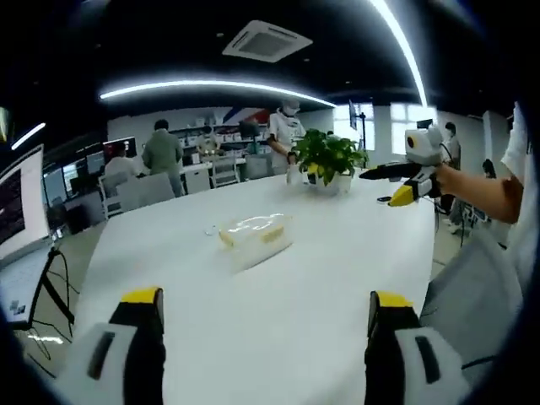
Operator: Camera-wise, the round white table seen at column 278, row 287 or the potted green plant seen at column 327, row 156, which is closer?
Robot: round white table
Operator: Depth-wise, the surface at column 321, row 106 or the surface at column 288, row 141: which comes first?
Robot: surface at column 288, row 141
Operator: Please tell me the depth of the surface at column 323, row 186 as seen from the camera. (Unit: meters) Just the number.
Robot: 0.87
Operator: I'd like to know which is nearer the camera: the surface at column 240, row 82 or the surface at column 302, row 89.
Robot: surface at column 240, row 82
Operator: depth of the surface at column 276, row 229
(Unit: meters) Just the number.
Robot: 0.41
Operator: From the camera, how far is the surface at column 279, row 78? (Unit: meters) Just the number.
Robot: 3.56
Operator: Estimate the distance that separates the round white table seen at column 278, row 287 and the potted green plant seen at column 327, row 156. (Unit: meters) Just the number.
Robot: 0.64
